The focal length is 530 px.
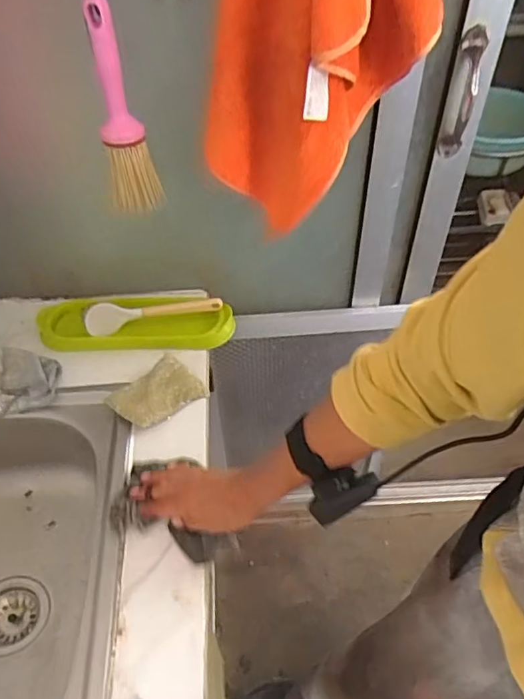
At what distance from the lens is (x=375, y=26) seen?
0.582 meters

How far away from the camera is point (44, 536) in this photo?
2.489ft

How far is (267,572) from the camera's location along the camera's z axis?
4.310 feet

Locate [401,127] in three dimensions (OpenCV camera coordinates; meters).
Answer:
(0.180, -0.269, 0.754)

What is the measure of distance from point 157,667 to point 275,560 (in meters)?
0.910

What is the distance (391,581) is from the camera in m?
1.270

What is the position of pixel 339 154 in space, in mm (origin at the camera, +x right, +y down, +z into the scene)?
(90, -210, 669)

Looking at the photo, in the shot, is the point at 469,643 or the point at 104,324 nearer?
the point at 469,643

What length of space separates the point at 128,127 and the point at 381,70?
0.291 metres

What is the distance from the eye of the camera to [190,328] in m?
0.808

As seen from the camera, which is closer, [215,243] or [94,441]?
[94,441]

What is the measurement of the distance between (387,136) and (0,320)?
0.620m

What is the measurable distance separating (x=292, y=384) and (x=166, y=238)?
333mm

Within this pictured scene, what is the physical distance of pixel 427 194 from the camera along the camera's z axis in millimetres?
855

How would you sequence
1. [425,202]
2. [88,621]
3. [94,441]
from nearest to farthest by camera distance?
[88,621]
[94,441]
[425,202]

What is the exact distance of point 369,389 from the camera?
43.8 cm

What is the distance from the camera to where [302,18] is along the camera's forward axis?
61.5 centimetres

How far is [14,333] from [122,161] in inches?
12.30

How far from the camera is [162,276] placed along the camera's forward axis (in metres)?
0.910

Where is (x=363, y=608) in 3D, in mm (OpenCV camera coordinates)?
(257, 654, 1220)

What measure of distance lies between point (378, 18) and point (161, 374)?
0.450 meters

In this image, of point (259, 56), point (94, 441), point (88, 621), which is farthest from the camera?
point (94, 441)
